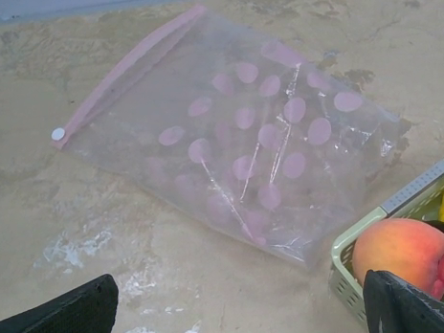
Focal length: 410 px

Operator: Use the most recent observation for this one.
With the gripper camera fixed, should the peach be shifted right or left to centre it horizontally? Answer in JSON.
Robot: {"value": "left"}
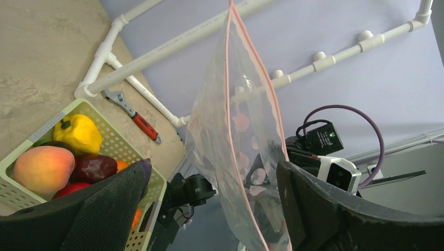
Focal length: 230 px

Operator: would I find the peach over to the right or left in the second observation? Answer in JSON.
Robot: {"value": "left"}
